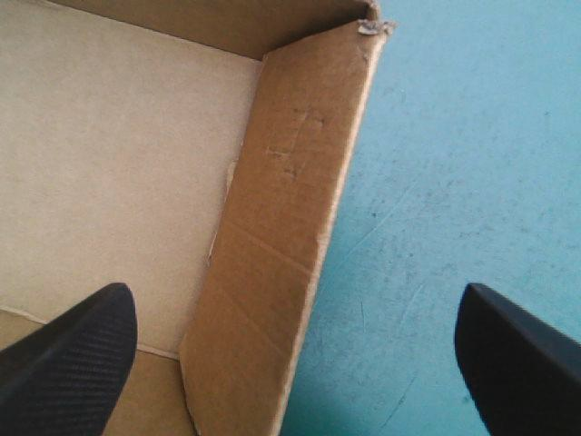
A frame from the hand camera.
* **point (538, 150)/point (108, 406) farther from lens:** point (538, 150)
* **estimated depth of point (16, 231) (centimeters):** 25.8
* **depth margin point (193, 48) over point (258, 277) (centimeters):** 8.1
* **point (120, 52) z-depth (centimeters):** 26.4
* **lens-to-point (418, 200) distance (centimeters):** 26.4
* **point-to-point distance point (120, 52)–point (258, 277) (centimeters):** 16.7
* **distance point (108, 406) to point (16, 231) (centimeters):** 19.0
